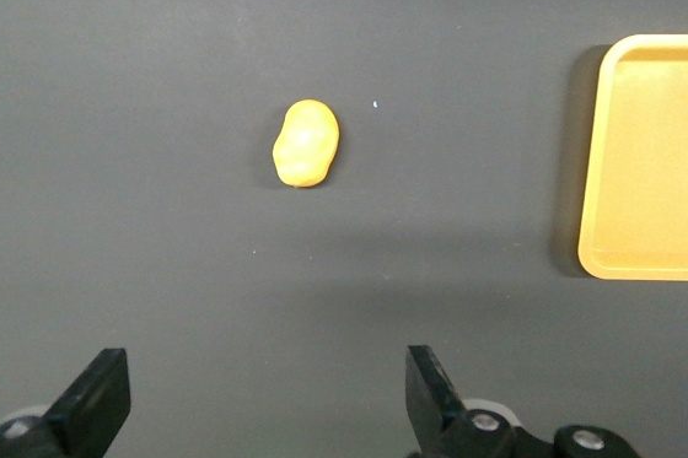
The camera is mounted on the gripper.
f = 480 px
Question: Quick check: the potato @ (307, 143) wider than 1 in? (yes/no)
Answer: Yes.

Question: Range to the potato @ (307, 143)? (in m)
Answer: 0.496

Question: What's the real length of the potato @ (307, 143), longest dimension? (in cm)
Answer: 9.4

